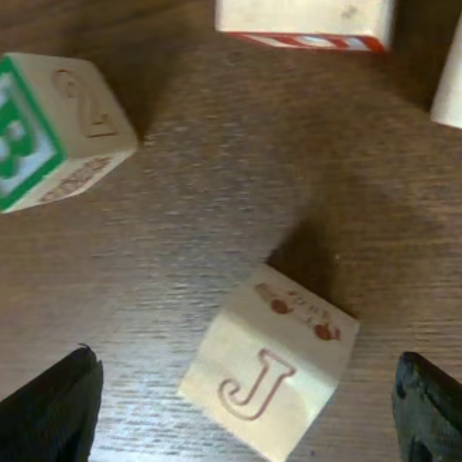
Operator: In this image, how far are the gripper's fingertips from the pale end block at (271,358)?
Robot: ~0.3 inches
